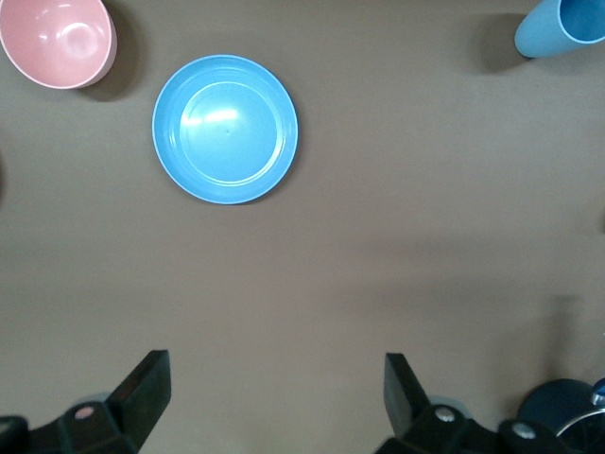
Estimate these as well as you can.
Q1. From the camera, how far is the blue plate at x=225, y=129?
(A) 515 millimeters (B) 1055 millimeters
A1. A

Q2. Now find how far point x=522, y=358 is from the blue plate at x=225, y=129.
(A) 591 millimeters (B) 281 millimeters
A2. A

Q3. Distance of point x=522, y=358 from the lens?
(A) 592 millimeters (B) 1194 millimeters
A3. A

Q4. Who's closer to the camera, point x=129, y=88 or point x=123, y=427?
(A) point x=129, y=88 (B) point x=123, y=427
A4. B

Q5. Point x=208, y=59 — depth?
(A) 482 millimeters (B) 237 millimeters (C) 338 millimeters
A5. A

